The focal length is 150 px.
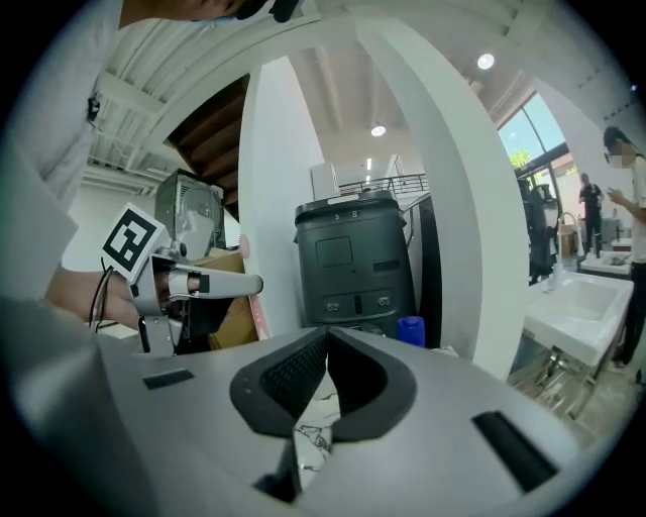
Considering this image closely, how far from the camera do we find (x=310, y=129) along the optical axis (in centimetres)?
203.4

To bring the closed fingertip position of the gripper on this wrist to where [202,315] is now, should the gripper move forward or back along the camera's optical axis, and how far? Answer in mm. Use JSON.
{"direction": "forward", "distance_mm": 54}

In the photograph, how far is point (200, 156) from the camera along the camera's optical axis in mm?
1374

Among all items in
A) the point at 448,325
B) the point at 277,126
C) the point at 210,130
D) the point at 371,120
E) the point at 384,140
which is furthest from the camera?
the point at 384,140

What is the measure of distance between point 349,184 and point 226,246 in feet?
16.90

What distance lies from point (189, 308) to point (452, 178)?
0.64 meters

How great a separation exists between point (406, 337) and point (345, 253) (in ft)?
1.47

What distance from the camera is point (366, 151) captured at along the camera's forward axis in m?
4.84

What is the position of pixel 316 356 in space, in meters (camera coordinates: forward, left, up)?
(0.089, 0.008, -0.068)

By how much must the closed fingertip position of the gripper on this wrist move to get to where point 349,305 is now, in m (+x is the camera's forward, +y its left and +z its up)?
(0.553, -0.105, -0.178)

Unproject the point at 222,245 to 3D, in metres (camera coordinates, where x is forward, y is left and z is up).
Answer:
(1.360, 1.064, 0.083)

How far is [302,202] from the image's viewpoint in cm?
132.2

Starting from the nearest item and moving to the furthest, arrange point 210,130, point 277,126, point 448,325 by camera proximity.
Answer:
point 448,325 < point 277,126 < point 210,130

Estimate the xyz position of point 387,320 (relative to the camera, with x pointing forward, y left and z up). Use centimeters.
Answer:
(63.0, -26.6, -30.0)

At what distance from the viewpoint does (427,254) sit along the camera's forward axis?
30.42 inches

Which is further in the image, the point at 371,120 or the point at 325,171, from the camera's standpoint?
the point at 371,120

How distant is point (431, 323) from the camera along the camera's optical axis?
0.71 meters

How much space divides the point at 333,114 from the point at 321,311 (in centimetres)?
538.2

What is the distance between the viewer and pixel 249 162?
657 millimetres

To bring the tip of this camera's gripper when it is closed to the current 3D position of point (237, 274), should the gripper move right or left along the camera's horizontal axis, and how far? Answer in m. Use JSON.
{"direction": "left", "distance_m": 0.099}

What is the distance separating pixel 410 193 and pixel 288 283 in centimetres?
554.1

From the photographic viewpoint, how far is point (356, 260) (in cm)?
65.3

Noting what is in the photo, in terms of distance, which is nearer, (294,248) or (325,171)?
(294,248)

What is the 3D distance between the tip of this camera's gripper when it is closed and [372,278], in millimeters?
576

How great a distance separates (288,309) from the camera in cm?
85.5

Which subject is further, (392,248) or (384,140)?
(384,140)

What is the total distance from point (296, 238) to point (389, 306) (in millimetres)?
573
